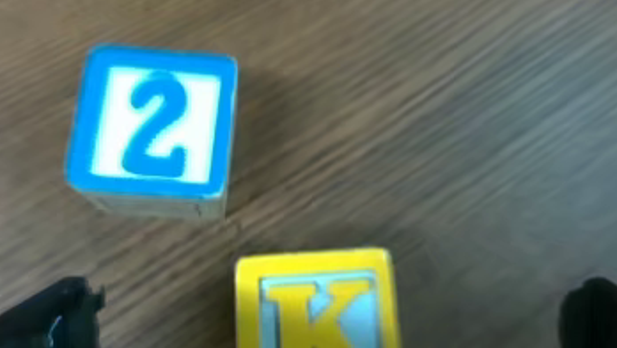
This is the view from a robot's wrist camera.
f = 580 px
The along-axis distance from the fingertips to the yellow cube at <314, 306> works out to 0.8cm.
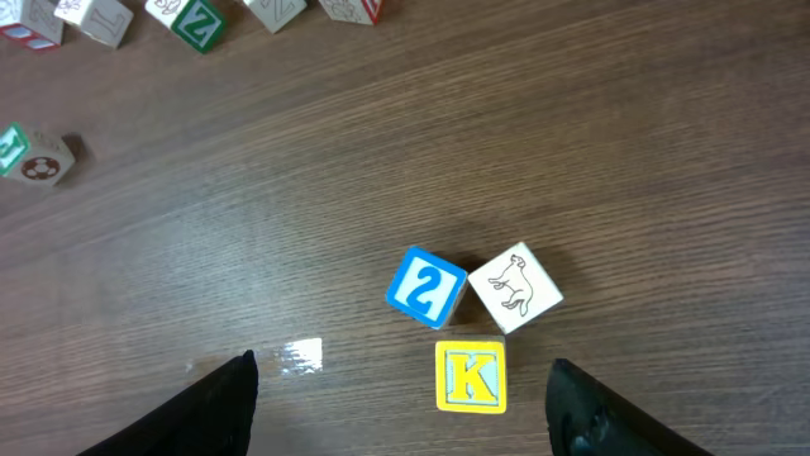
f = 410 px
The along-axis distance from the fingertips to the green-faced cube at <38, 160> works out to 20.0cm.
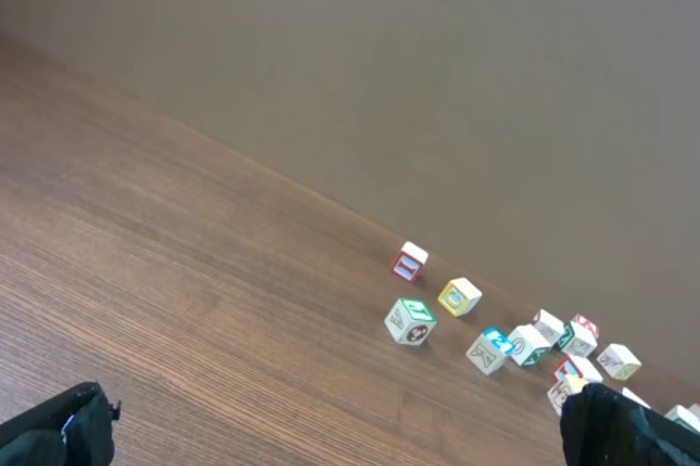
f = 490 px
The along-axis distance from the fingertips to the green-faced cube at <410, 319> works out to 28.1cm.
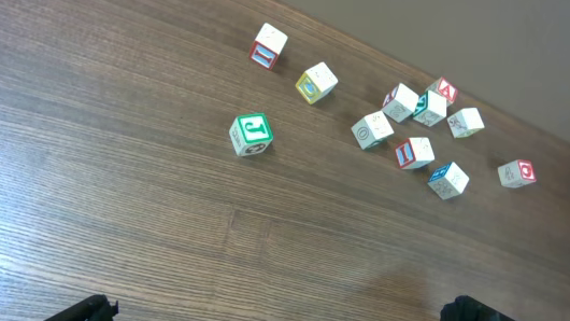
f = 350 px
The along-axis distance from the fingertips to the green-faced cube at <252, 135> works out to 24.8cm.
